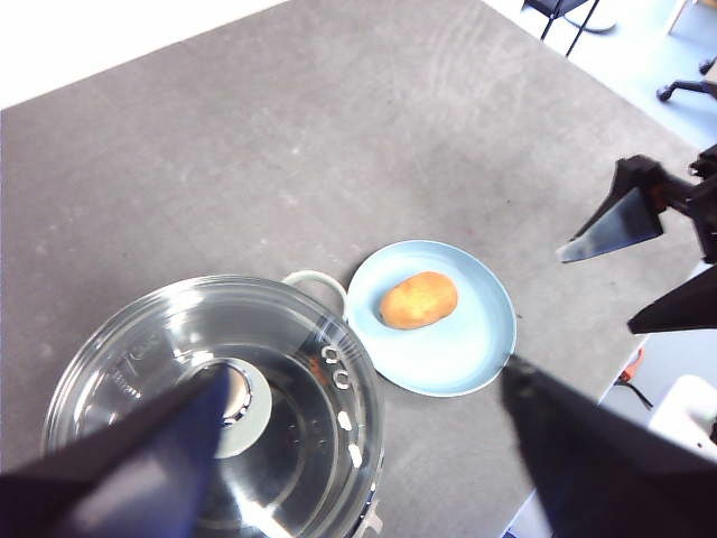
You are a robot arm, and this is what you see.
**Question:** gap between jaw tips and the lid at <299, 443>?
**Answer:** 305 millimeters.

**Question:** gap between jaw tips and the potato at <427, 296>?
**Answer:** 439 millimeters.

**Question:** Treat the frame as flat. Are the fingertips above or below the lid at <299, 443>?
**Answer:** Above.

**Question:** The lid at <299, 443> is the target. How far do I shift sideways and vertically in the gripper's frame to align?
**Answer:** 54 millimeters left, 203 millimeters down.

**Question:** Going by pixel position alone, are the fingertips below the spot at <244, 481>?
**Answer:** No.

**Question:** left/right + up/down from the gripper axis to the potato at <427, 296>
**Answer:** 68 millimeters right, 155 millimeters down.

